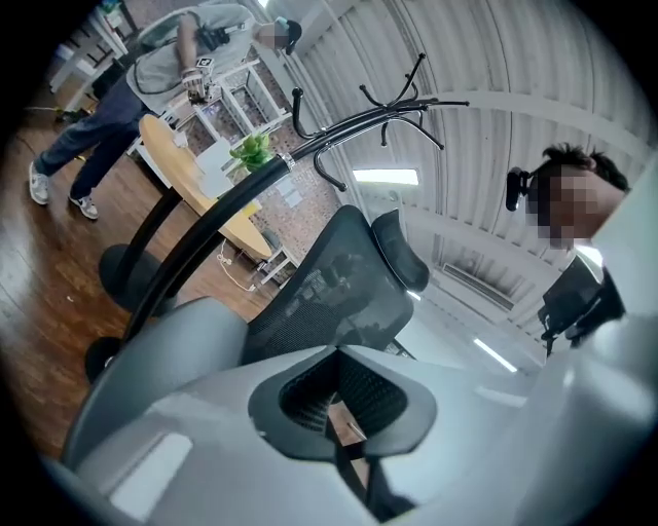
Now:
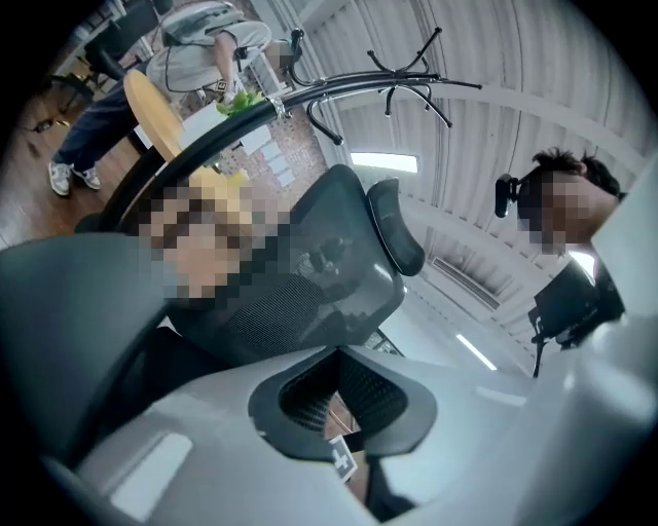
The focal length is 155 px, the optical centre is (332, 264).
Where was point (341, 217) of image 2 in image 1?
[351, 249]
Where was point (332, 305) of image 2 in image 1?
[349, 321]
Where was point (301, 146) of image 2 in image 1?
[306, 167]
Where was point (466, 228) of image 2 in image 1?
[472, 232]
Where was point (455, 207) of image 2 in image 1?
[460, 212]
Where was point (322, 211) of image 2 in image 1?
[334, 247]
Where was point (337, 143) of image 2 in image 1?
[343, 190]
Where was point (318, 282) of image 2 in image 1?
[335, 306]
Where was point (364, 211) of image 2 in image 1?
[370, 241]
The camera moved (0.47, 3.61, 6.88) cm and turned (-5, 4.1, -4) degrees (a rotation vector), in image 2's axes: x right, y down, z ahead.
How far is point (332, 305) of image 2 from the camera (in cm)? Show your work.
Same point in image 1: (349, 321)
Lens distortion: small
Corrected for the turn = (349, 321) rotated by (5, -4.1, 4) degrees = (334, 307)
Shift in x = 334 − 332 = 2 px, too small to triangulate
Estimated depth ≈ 37.7 cm
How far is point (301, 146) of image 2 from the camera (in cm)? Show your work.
Same point in image 1: (306, 167)
Lens distortion: too large to triangulate
Estimated depth ≈ 233.8 cm
